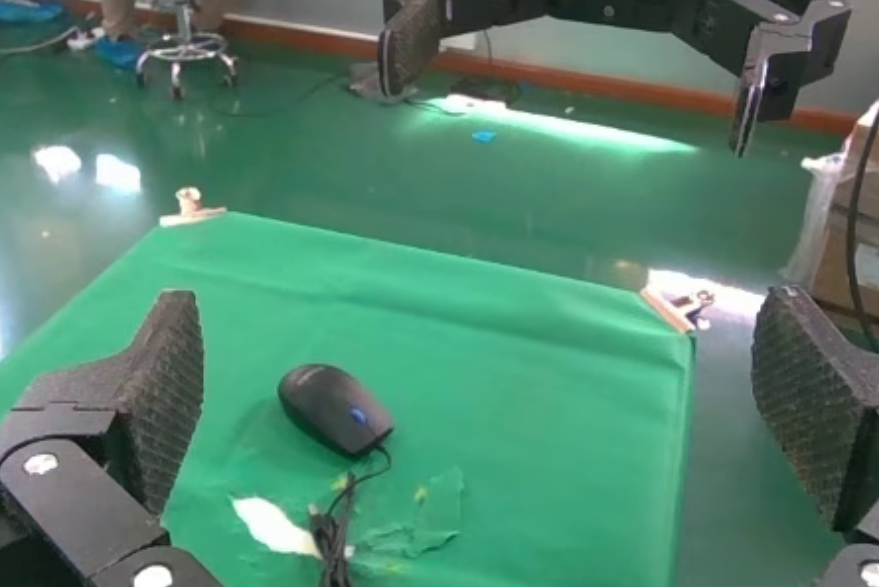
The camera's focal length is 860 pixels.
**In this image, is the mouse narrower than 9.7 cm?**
yes

